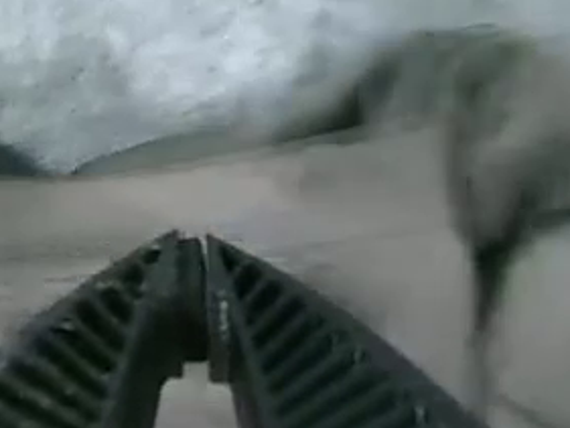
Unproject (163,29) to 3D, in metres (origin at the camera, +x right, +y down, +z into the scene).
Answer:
(-0.021, -0.032, 0.159)

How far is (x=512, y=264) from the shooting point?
0.160 meters

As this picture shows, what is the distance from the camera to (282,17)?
6.20 inches

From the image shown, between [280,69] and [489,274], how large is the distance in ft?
0.167

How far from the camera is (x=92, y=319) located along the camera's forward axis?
0.371ft

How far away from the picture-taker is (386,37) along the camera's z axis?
0.158 m

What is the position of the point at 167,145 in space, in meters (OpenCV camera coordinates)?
(-0.021, -0.012, 0.165)

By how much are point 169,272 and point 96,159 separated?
54 mm

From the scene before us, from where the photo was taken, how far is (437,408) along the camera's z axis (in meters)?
0.099

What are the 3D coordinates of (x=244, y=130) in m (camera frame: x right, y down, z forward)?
(-0.007, -0.015, 0.165)

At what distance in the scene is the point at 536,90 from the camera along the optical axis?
157 mm

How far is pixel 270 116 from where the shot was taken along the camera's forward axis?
164mm

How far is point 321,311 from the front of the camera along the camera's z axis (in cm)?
11.6

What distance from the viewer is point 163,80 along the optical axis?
16.3 cm

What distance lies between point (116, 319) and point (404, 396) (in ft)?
0.119
